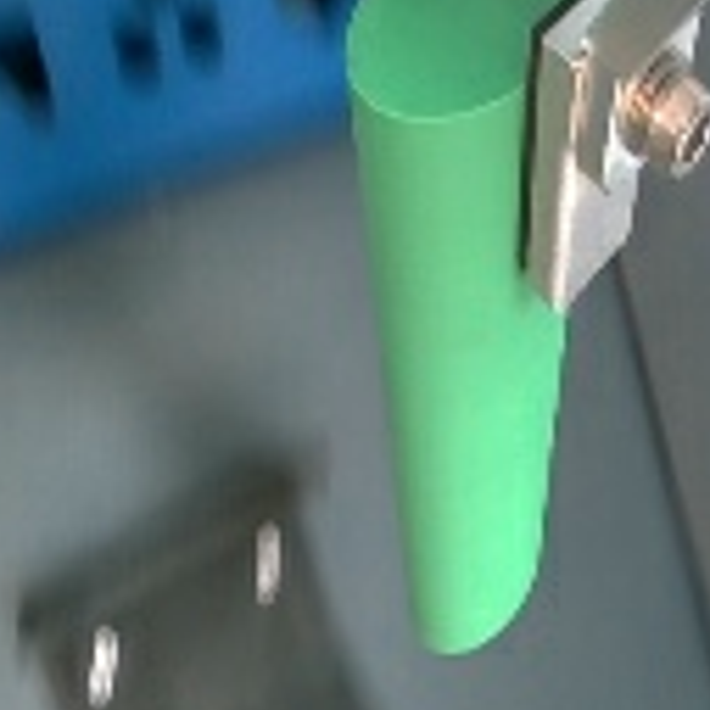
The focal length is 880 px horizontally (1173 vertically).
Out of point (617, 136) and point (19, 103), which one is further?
point (19, 103)

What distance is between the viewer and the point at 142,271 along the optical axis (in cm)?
40.3

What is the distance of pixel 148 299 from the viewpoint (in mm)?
403

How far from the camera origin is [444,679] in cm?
44.1

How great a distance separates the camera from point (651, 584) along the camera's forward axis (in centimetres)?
48.7

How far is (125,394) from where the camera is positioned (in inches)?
15.67

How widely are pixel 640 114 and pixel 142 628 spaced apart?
0.33 meters

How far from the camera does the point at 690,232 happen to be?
0.46 meters

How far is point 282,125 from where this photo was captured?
1.251 ft

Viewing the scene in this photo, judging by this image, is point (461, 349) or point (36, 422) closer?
point (461, 349)

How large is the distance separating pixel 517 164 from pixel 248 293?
305 mm

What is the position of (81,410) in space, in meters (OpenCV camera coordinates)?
(-0.117, 0.018, 0.391)

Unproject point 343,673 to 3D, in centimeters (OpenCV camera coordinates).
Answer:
(-0.4, 11.1, 41.0)

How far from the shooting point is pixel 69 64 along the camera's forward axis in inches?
13.75

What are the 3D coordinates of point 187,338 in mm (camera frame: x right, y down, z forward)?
(-75, -6, 408)

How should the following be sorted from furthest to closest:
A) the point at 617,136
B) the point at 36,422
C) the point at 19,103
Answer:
1. the point at 36,422
2. the point at 19,103
3. the point at 617,136

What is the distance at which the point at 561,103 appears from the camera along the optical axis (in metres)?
0.11

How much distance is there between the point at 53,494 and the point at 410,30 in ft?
1.00

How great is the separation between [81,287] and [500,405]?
28.0 cm

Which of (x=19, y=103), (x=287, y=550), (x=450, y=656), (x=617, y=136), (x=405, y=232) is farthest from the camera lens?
(x=450, y=656)

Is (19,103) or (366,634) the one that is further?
(366,634)

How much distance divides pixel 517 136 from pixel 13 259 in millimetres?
313

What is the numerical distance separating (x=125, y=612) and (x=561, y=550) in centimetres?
22.6
